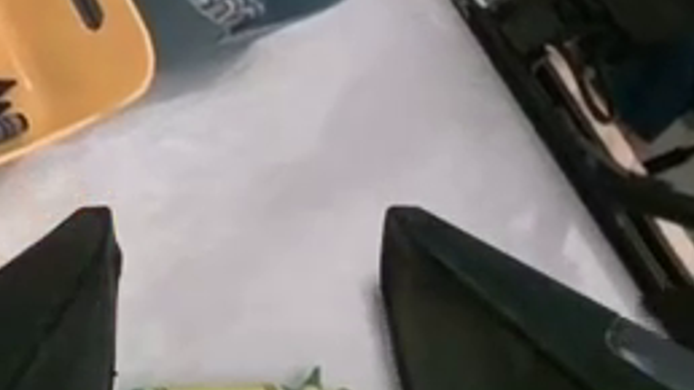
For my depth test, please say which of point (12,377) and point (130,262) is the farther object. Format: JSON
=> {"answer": "point (130,262)"}
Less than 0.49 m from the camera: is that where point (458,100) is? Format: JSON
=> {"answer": false}
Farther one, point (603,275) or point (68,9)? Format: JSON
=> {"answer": "point (603,275)"}
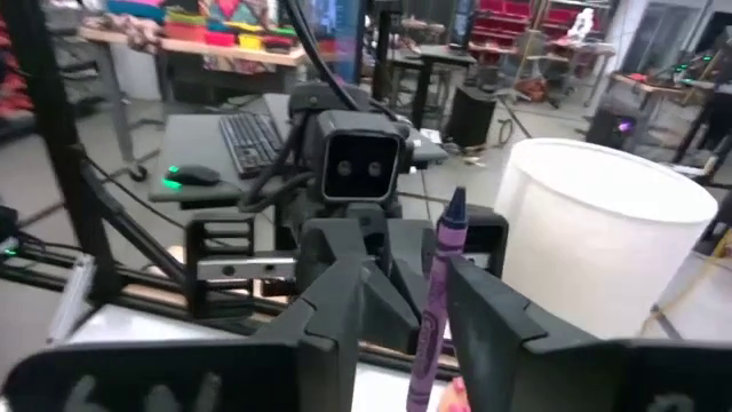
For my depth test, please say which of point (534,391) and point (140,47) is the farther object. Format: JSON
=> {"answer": "point (140,47)"}
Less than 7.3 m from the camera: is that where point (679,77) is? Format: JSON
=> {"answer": true}
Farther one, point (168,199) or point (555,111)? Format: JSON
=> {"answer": "point (555,111)"}
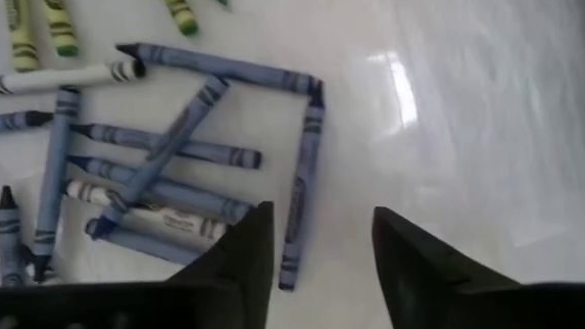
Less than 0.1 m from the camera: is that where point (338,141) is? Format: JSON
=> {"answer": false}
